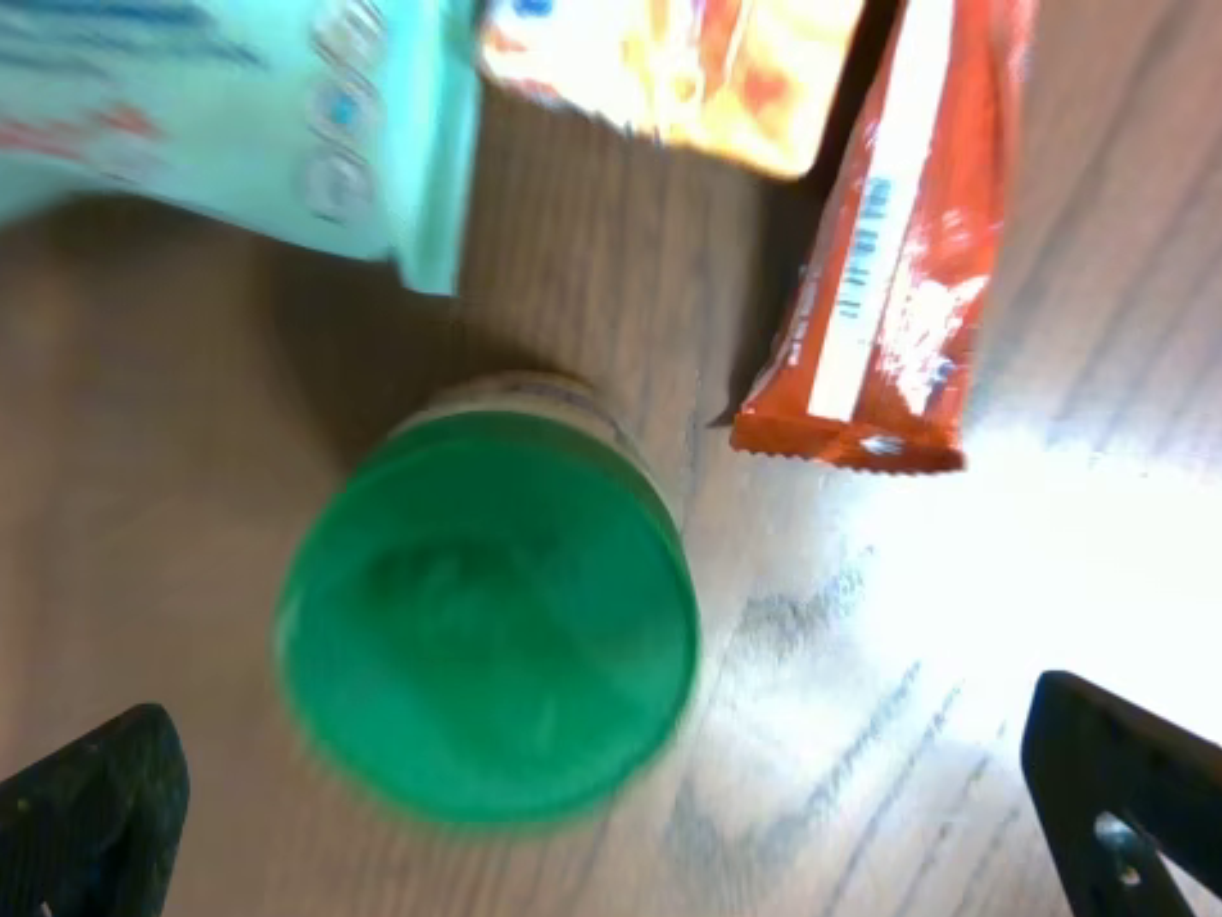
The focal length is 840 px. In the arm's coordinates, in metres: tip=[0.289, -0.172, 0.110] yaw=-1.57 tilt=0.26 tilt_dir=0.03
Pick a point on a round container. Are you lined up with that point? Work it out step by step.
Round container: at (486, 630)
Where the gripper would land: (587, 642)
Gap right in the picture ≈ -0.016 m
Gap up in the picture ≈ 0.002 m
Picture right, in the arm's axes = (cos(yaw), sin(yaw)) = (cos(-1.57), sin(-1.57)) = (0.001, -1.000)
Picture up, in the arm's axes = (-sin(yaw), cos(yaw)) = (1.000, 0.001)
Move = gap right × picture right + gap up × picture up = -0.016 × (0.001, -1.000) + 0.002 × (1.000, 0.001) = (0.002, 0.016) m
Goal = tip + move = (0.289, -0.172) + (0.002, 0.016) = (0.291, -0.156) m
Distance to move = √(0.002² + 0.016²) = 0.016 m
Lined up (within 0.02 m)? 0.016 < 0.02, so yes
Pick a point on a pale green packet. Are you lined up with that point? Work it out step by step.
Pale green packet: at (275, 114)
Where the gripper would land: (587, 642)
Gap right in the picture ≈ -0.062 m
Gap up in the picture ≈ 0.089 m
Picture right, in the arm's axes = (cos(yaw), sin(yaw)) = (cos(-1.57), sin(-1.57)) = (0.001, -1.000)
Picture up, in the arm's axes = (-sin(yaw), cos(yaw)) = (1.000, 0.001)
Move = gap right × picture right + gap up × picture up = -0.062 × (0.001, -1.000) + 0.089 × (1.000, 0.001) = (0.089, 0.062) m
Goal = tip + move = (0.289, -0.172) + (0.089, 0.062) = (0.378, -0.110) m
Distance to move = √(0.089² + 0.062²) = 0.108 m
Lined up (within 0.02 m)? 0.108 ≥ 0.02, so no
